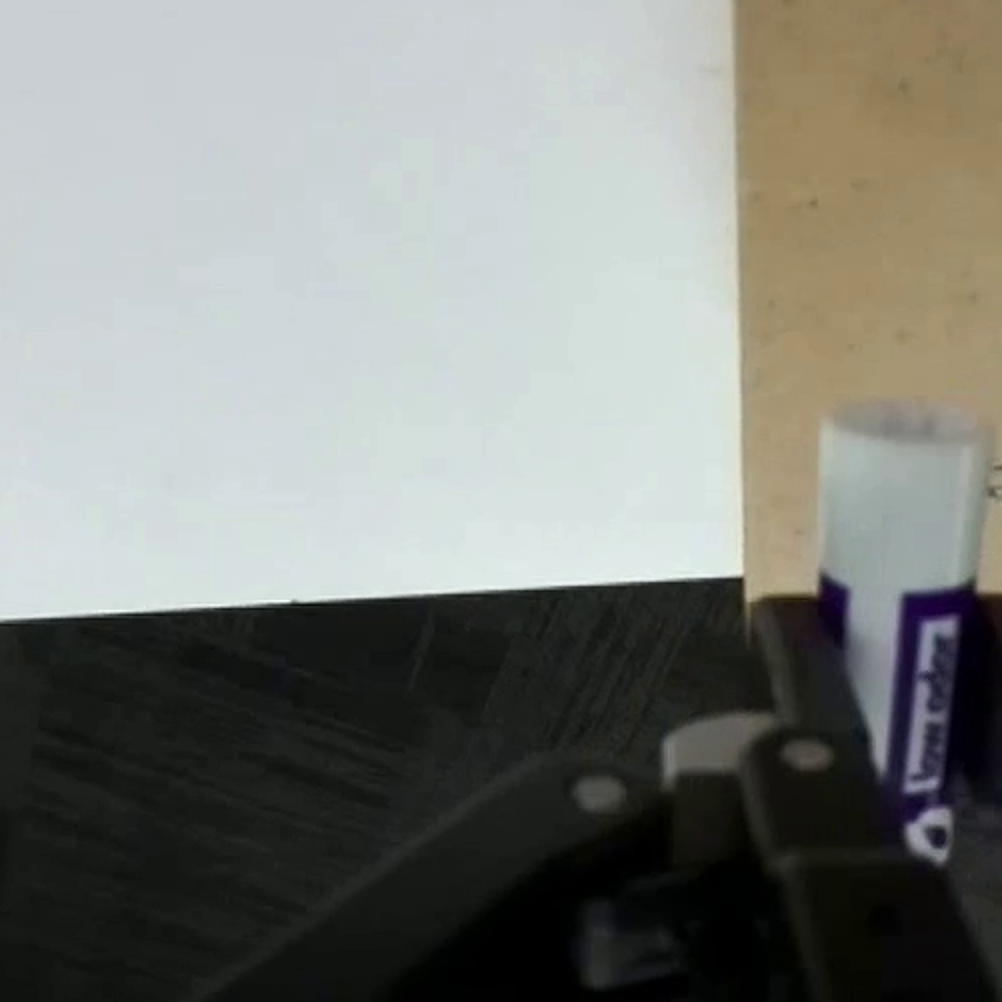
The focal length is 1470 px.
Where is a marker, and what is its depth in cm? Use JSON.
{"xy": [907, 451], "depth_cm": 15.5}
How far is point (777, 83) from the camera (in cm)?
23.0
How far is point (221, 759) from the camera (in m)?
1.252
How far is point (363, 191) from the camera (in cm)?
34.2
